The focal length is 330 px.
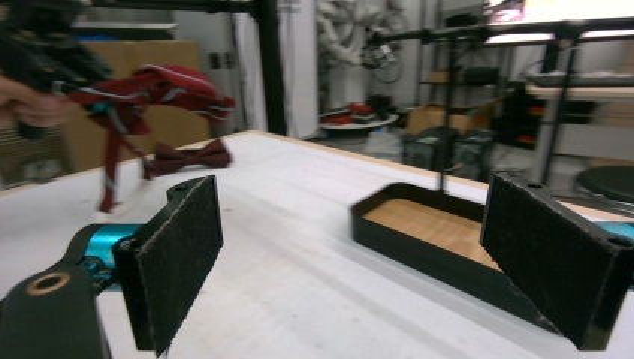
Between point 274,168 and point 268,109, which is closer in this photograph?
point 274,168

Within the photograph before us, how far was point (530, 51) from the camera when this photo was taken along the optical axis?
2.493 metres

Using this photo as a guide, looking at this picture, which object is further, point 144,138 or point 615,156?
point 144,138

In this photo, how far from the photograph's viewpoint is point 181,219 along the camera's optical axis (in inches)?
2.98

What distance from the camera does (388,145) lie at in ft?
9.099

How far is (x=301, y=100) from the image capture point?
8.383ft

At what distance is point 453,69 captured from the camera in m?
0.297

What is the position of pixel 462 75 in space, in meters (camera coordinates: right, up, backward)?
(1.238, 0.885, -2.750)

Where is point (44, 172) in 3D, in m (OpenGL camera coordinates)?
(-1.681, 0.041, -1.979)

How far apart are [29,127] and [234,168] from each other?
263 millimetres

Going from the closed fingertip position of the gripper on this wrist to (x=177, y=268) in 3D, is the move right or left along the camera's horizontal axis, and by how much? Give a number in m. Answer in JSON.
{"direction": "left", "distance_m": 0.041}

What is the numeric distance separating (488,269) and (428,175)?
25.8 cm

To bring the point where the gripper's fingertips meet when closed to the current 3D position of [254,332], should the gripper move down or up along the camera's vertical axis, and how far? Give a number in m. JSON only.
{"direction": "down", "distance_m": 0.098}

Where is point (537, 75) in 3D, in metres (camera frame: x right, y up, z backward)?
(0.947, 0.447, -1.383)

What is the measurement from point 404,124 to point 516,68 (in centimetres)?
104.6

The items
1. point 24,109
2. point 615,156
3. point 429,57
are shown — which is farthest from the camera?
point 429,57

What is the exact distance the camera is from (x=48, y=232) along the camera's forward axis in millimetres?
366

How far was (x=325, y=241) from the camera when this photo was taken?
32.3cm

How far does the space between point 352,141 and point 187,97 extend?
2.690m

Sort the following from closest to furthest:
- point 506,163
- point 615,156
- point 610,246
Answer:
point 610,246 < point 615,156 < point 506,163

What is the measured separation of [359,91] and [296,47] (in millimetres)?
1065

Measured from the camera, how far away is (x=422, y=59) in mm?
3124

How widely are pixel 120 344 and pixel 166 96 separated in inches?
7.71

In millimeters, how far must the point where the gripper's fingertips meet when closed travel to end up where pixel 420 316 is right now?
161

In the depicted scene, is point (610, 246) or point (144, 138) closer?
point (610, 246)

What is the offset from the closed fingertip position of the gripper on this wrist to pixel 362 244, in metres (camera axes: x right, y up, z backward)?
(0.035, -0.054, -0.200)

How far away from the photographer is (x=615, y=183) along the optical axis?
35.99 inches
